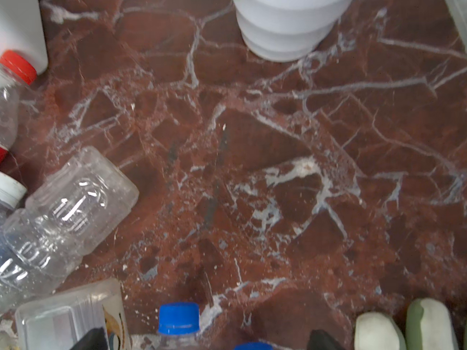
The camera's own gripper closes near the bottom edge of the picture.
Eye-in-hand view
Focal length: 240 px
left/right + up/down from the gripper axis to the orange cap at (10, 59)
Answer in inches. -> The alignment correction needed for the orange cap at (10, 59) in the gripper's frame is 7.1 inches left and 3.8 inches up.
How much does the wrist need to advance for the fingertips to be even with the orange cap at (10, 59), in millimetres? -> Still 204 millimetres.
